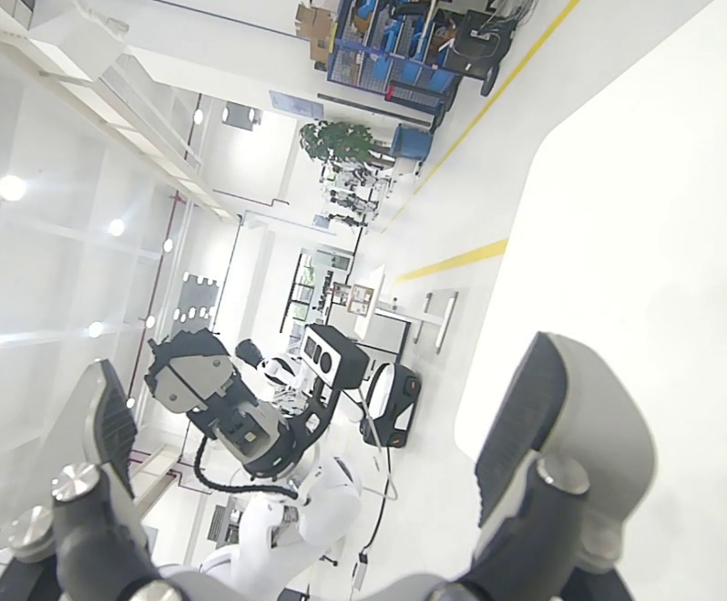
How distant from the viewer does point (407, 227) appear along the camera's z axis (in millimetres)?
5329

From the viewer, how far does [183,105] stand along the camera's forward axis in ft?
22.67

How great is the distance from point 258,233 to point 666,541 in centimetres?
779.0

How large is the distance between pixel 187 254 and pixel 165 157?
6.694ft

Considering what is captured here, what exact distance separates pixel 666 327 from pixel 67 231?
22.056 ft

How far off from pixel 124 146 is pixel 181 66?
2.14 m

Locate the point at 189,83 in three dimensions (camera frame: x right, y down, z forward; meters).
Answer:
(-2.237, -2.730, 5.098)

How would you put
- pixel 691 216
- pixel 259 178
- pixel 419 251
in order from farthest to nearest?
pixel 259 178
pixel 419 251
pixel 691 216

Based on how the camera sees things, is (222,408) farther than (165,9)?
No

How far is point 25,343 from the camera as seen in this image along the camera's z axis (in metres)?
4.83

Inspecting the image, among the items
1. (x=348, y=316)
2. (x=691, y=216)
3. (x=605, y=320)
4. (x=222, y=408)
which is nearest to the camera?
(x=222, y=408)

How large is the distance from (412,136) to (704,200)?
5237 mm

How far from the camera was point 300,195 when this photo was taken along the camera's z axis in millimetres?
7554

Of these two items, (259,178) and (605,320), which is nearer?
(605,320)

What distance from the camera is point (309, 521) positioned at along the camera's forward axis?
37.7 cm

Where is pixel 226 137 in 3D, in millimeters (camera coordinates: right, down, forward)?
(-2576, -2972, 7407)

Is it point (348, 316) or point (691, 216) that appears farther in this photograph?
point (348, 316)

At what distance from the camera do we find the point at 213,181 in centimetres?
758.7

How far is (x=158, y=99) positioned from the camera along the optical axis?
6202 mm

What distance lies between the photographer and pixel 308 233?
7.64 meters

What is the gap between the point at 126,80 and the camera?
5373 millimetres

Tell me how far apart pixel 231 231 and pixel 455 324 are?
603.8 cm

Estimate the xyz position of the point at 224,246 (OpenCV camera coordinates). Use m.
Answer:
(-2.779, -1.030, 7.780)
